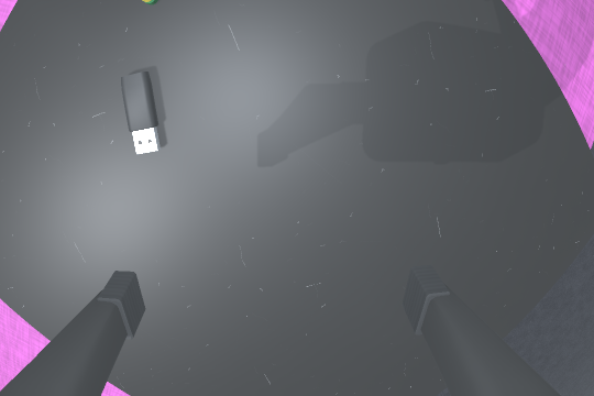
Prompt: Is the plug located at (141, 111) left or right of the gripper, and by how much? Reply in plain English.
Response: Maybe 6cm to the left.

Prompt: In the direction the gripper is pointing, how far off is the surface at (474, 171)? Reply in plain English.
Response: Around 8cm to go.

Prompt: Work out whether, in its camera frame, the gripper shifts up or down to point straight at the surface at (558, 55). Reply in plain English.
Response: Head up to aim at the surface at (558, 55).

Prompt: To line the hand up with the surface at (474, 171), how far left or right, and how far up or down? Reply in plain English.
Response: Shift it 12cm to the right and 1cm up.

